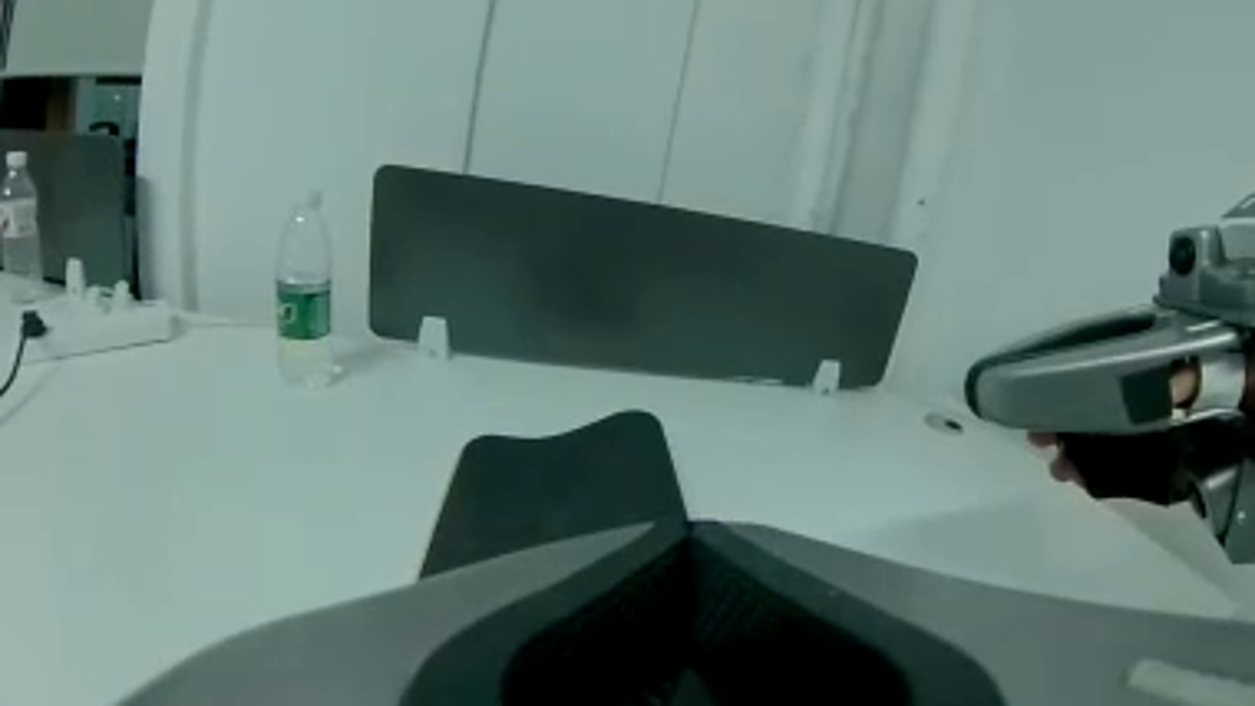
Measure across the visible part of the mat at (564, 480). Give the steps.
Actual size ~ 21.0 cm
Edges: (439, 510), (668, 457)
Size in the image = sqrt((668 - 439)**2 + (510 - 457)**2) = 235 px
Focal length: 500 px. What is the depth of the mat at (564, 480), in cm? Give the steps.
Depth = focal length * actual size / size in the image = 500 * 21.0 / 235 = 44.7 cm
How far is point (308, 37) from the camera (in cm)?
58.2
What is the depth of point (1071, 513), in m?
0.522
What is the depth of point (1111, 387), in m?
0.145
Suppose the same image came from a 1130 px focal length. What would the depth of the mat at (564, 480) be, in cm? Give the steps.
Depth = focal length * actual size / size in the image = 1130 * 21.0 / 235 = 101.0 cm
